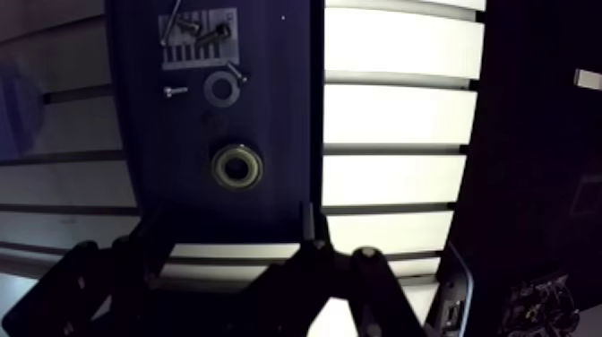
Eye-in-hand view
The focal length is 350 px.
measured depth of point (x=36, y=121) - 20.6 cm
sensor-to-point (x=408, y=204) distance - 26.2 cm
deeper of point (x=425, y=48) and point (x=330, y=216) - point (x=330, y=216)
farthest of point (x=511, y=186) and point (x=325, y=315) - point (x=511, y=186)
